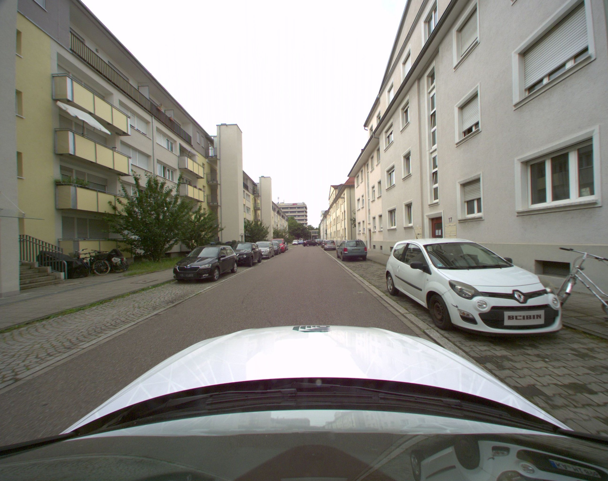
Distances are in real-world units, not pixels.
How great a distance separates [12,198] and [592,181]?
15110mm

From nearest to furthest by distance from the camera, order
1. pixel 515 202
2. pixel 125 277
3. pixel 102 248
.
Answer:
pixel 515 202 → pixel 125 277 → pixel 102 248

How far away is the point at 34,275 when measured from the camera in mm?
8431

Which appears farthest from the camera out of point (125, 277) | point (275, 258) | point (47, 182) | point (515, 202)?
point (275, 258)

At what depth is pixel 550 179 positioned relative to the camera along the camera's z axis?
20.4 feet

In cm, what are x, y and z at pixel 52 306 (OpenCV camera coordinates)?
(-666, 173, 593)

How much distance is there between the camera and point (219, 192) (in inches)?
1135

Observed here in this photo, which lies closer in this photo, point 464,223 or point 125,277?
point 464,223

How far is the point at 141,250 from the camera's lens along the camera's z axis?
14488 millimetres

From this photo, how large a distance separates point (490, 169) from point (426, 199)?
14.7 ft

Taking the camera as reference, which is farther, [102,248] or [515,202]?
[102,248]

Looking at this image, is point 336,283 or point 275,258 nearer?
point 336,283

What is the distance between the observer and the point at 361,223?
1132 inches

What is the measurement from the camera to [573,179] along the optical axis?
548 centimetres

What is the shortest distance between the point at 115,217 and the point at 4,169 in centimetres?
941

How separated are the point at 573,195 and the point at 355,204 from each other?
2658cm

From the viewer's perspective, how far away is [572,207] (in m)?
5.31

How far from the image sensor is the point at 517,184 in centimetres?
668

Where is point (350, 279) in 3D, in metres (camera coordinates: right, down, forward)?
(1.59, 1.50, 8.55)

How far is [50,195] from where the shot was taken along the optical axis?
37.5ft

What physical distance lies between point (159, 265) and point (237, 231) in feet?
50.6

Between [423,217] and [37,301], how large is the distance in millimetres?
15377

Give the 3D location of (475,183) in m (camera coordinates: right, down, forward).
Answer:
(6.33, -2.06, 8.60)
